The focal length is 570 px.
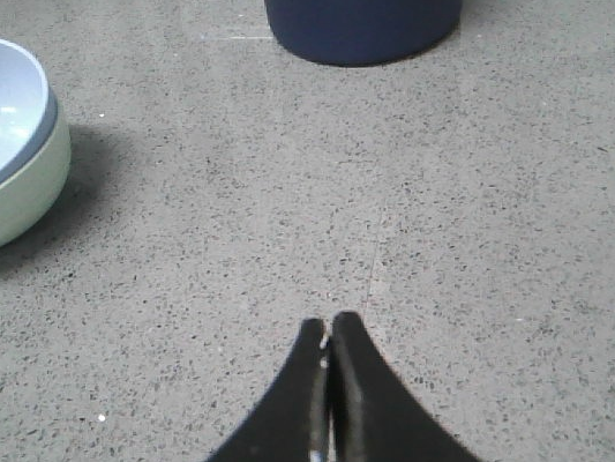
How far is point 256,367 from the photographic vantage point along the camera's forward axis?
0.268 metres

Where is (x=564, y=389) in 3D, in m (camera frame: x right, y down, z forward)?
(0.109, 0.067, 0.242)

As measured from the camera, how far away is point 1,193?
29.4 cm

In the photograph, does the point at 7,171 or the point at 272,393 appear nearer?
the point at 272,393

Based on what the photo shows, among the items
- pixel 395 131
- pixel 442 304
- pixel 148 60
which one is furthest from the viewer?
pixel 148 60

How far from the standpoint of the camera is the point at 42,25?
0.529 meters

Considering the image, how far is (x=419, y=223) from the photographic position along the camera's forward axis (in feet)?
1.028

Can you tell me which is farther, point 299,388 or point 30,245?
point 30,245

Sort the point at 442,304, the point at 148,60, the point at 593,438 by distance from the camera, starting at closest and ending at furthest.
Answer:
1. the point at 593,438
2. the point at 442,304
3. the point at 148,60

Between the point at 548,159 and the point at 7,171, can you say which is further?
the point at 548,159

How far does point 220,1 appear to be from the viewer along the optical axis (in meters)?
0.520

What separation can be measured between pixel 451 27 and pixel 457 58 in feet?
0.115

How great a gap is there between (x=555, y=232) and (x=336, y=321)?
22.4cm

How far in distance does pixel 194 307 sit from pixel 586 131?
0.255 m

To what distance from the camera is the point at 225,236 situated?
1.068 feet

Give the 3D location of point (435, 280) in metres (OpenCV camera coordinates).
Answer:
(0.065, 0.025, 0.287)

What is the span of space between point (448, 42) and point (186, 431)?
0.332 m

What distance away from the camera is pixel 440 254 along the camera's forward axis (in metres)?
0.297

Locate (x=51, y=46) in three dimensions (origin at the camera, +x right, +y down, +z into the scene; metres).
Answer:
(-0.223, -0.161, 0.500)

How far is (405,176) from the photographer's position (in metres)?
0.338

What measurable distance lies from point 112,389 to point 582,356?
21.3cm

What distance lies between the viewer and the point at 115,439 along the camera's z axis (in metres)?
0.255

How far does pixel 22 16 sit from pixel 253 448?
59.2 centimetres
